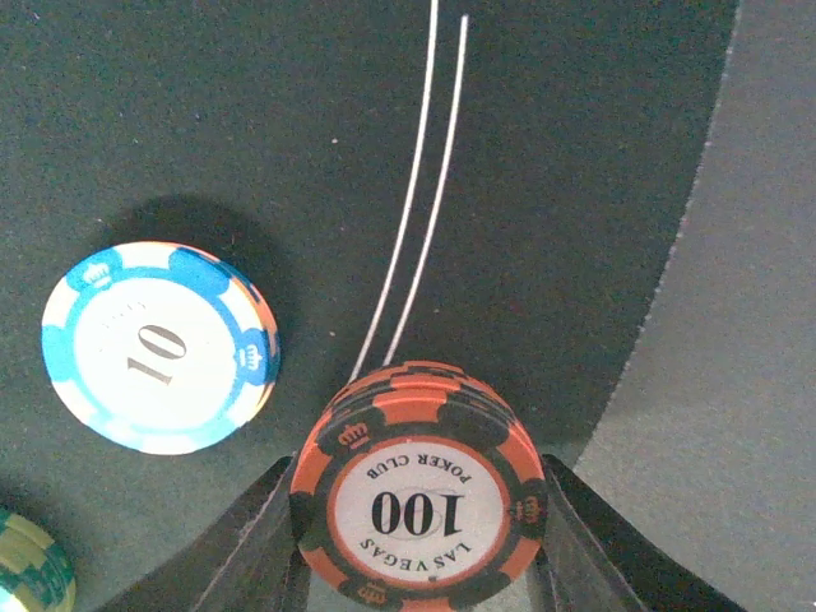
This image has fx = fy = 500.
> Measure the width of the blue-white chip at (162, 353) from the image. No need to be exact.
approx. 4 centimeters
